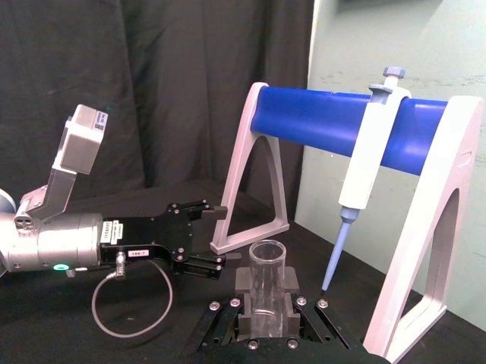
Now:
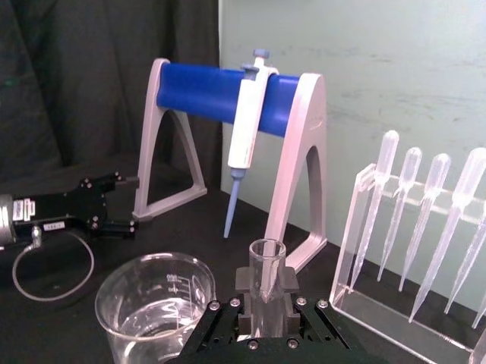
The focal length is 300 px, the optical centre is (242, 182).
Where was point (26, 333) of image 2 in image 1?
out of view
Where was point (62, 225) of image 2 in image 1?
[146, 253]
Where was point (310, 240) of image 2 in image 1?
[423, 307]
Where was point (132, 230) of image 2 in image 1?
[219, 268]
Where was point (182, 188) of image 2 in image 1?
[262, 221]
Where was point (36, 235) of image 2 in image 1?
[121, 262]
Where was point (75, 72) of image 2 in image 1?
[168, 97]
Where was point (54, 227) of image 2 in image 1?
[138, 254]
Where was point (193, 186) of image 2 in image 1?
[274, 220]
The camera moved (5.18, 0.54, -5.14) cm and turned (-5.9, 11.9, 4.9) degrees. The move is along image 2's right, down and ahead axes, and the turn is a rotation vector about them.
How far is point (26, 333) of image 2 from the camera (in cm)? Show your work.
In image 1: out of view, so can't triangulate
Depth ≈ 34.7 cm
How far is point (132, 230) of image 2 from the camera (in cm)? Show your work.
In image 1: (219, 268)
Lens distortion: small
With the camera's turn undone = (219, 268) rotated by (5.9, -11.9, -4.9) degrees = (162, 242)
Shift in x = 162 − 132 = 30 px
Pixels from centre = 162 − 242 = -80 px
Depth = (focal length × move right − pixels from centre × move ahead) / shift = (300 × 5.18 − (-80) × (-5.14)) / 30 = (1554 − 411.2) / 30 = 1142.8 / 30 = 38.1 cm
